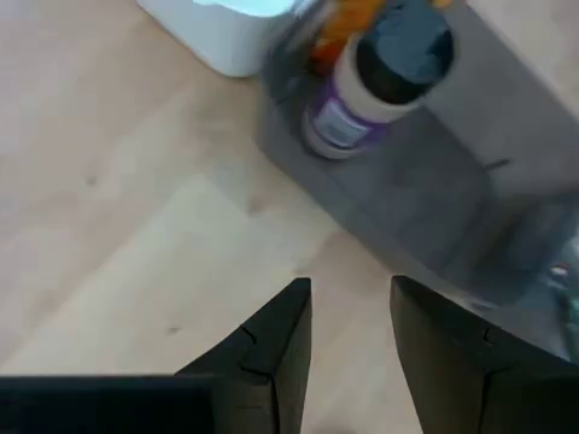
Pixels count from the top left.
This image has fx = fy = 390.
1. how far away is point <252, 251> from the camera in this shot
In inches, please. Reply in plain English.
Point <252, 251> has a depth from the camera of 9.9 in.
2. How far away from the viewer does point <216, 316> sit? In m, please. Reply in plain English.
Point <216, 316> is at a depth of 0.239 m.
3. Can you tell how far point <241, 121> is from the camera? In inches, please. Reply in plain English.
In this image, the depth of point <241, 121> is roughly 10.4 in.
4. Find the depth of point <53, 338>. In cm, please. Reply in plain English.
The depth of point <53, 338> is 21.7 cm.
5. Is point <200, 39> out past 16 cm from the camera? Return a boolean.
True
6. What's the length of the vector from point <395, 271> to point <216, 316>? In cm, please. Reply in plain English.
The straight-line distance between point <395, 271> and point <216, 316> is 12.5 cm.
